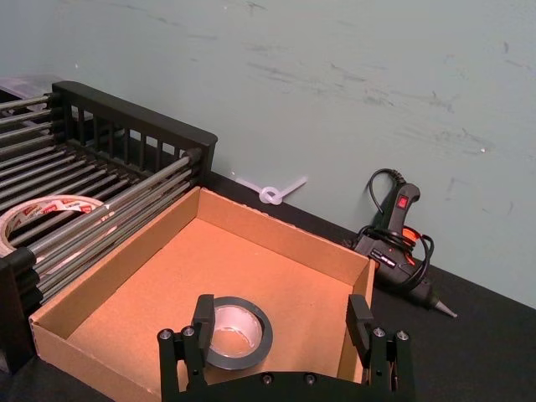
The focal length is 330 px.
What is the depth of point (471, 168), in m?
0.336
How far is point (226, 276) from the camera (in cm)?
31.0
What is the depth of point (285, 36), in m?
0.354
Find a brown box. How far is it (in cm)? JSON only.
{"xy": [209, 244], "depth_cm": 34.1}
